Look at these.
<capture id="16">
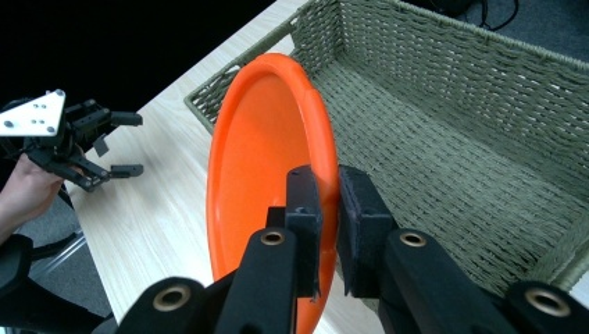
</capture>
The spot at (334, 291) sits 329 mm from the camera.
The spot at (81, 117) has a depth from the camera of 413 mm.
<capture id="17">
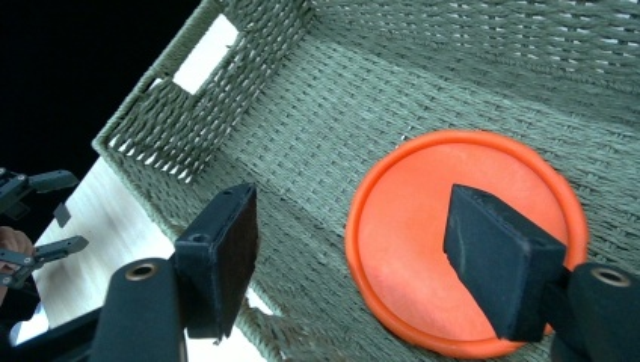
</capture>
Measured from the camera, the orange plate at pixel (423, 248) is 226 mm away.
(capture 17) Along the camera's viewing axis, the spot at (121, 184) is 456 mm out.
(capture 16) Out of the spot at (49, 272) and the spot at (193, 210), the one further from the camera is the spot at (49, 272).
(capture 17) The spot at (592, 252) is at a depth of 198 mm.
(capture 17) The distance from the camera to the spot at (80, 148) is 645 mm.
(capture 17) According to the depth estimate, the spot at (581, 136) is 222 mm from the camera.
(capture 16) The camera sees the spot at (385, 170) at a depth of 375 mm.
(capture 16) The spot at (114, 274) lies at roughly 419 mm from the camera.
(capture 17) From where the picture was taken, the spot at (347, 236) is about 245 mm away.
